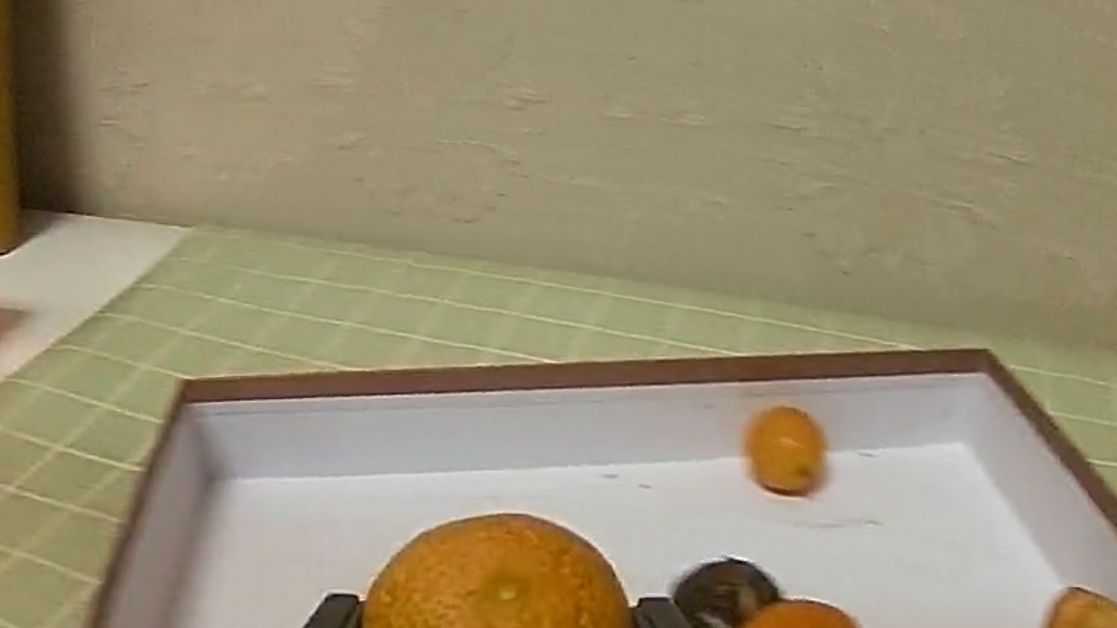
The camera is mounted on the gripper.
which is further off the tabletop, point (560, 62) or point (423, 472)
It's point (560, 62).
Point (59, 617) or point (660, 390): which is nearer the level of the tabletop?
Point (59, 617) is lower.
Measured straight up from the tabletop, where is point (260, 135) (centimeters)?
Its height is 5.2 centimetres.
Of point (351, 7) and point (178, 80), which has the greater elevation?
It's point (351, 7).
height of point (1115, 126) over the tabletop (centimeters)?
It's 11.3 centimetres up.
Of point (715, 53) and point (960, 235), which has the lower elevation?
Point (960, 235) is lower.
